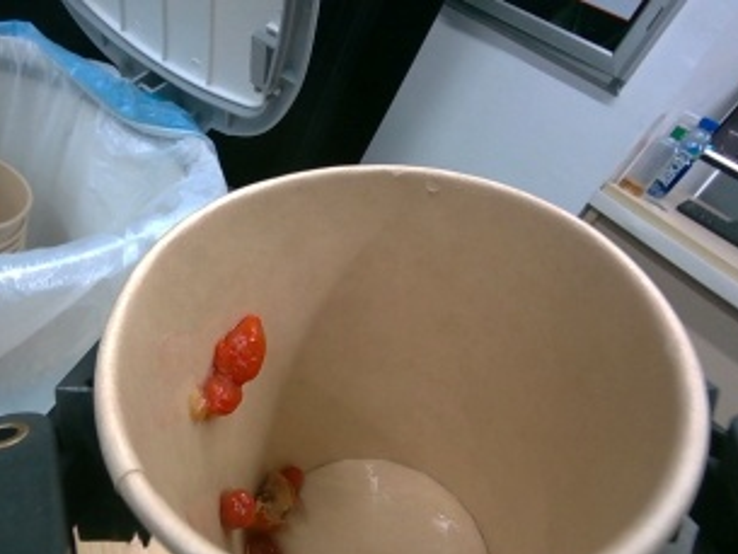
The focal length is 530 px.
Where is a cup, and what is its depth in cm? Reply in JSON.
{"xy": [480, 327], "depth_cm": 12.0}
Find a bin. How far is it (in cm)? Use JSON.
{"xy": [107, 185], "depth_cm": 30.9}
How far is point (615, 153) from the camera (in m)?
1.23
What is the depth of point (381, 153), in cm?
173.7
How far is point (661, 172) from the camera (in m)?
1.26
